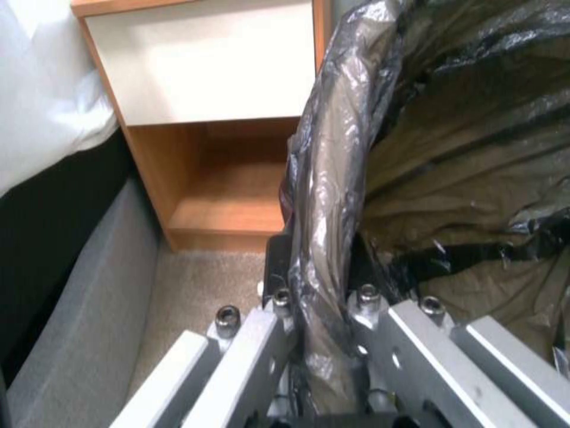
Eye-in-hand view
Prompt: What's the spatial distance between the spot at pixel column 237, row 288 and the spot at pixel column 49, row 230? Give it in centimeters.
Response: 34.5 centimeters.

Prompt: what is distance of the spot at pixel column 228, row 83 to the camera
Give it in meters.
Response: 0.473 meters.

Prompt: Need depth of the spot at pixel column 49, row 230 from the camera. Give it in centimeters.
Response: 42.4 centimeters.

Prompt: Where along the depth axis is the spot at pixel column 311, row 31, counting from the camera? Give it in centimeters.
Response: 41.2 centimeters.

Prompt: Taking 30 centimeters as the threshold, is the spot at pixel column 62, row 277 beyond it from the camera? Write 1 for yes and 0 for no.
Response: 1

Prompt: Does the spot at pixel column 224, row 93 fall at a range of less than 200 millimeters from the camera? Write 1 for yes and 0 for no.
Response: 0

